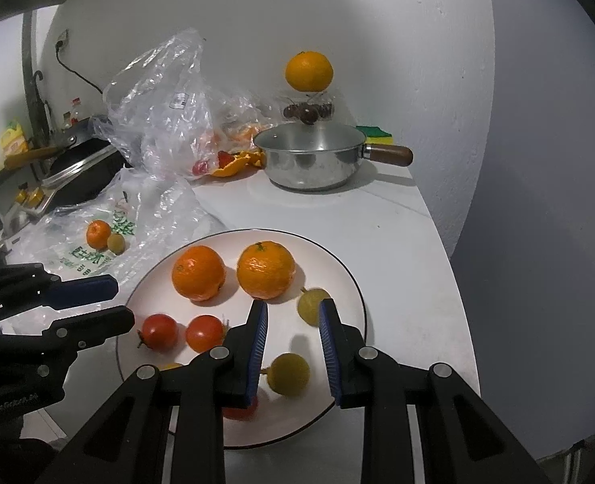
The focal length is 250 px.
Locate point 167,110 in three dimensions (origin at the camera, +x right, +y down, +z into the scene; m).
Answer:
(-0.219, -0.224, 0.337)

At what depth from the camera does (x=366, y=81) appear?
0.479 m

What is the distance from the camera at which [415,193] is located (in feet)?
1.078

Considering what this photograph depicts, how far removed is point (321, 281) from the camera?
7.49 inches

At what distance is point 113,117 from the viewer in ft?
0.996

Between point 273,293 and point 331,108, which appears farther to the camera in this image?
point 331,108

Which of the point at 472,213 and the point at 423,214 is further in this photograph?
the point at 472,213

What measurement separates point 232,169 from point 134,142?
24.5 cm

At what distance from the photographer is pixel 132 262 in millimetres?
190

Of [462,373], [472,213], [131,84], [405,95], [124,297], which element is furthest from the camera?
[405,95]

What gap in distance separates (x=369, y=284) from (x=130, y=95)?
17.92 inches

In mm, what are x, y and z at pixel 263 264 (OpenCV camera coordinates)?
(-24, 16, 170)

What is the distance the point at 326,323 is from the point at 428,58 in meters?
0.626

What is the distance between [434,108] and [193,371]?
2.174 feet

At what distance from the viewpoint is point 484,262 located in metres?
0.359

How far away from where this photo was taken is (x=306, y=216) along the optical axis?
0.957ft

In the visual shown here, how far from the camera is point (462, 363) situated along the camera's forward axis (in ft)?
0.452

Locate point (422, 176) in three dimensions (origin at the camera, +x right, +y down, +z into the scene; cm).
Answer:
(34.0, -17.7, 59.6)

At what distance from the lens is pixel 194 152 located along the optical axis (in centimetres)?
35.9

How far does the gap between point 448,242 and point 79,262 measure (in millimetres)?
921

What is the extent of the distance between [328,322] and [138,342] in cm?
14.2

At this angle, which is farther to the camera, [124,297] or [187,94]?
[187,94]

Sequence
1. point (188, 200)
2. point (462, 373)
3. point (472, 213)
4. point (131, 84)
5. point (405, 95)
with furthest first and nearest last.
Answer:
point (405, 95) → point (472, 213) → point (131, 84) → point (188, 200) → point (462, 373)
